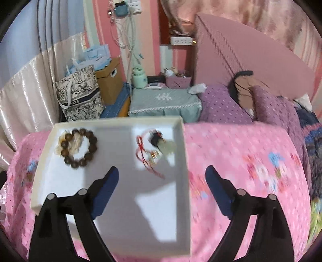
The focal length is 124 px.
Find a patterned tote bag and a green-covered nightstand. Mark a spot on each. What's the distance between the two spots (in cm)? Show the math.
Patterned tote bag: at (80, 95), depth: about 52.7 cm
Green-covered nightstand: at (163, 103), depth: about 77.4 cm
Offset in the image plane: about 43.4 cm
Depth offset = 77.4 - 52.7 = 24.7 cm
Distance = sqrt(offset in the image plane^2 + depth offset^2) = sqrt(43.4^2 + 24.7^2) = 49.9 cm
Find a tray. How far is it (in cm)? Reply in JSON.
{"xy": [112, 201], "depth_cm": 17.5}
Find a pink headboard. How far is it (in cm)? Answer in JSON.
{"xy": [251, 52], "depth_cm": 58.8}
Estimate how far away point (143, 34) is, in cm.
64.6
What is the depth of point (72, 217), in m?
0.146
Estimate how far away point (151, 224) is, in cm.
15.4
